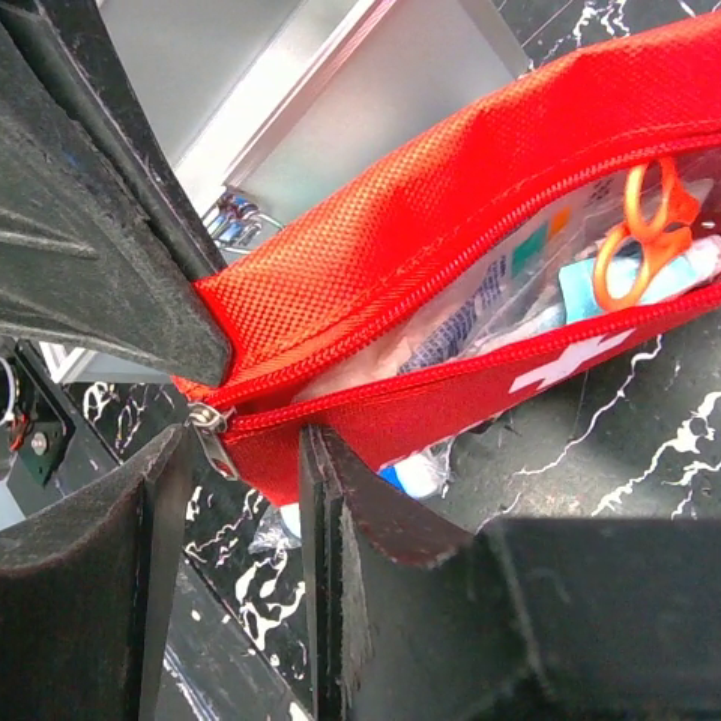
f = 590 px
If the scissors tows the red pouch behind it, which way is the pair heading in the image, right or left?

right

Suppose someone rolled the scissors directly at the red pouch. Would it head toward the left or right of the photo?

left

